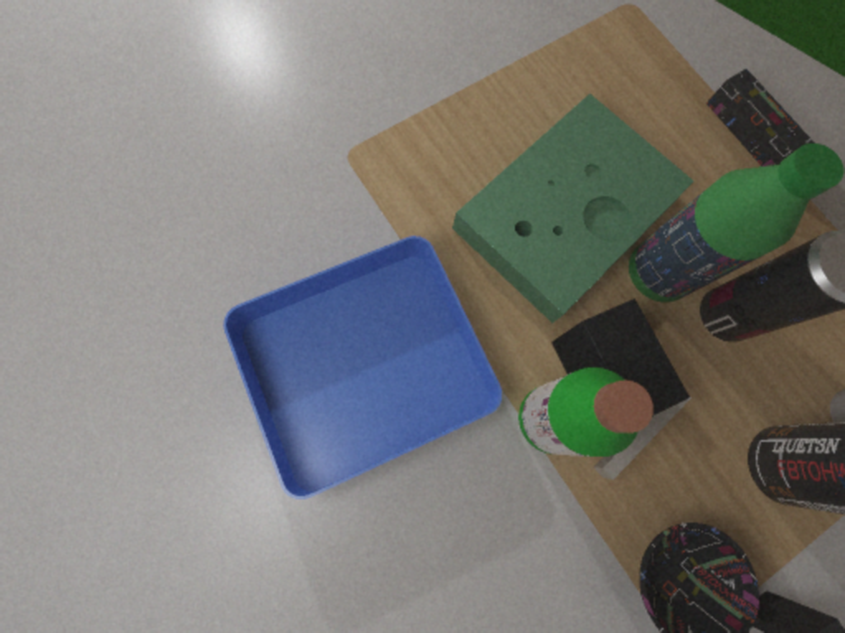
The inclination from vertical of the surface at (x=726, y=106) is 0 deg.
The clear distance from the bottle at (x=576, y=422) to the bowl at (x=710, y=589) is 7.8 centimeters.
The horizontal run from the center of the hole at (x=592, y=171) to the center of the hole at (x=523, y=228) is 8.9 centimeters.
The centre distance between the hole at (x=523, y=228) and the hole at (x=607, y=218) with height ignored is 7.7 centimeters.
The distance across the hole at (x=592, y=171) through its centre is 1.5 centimeters.
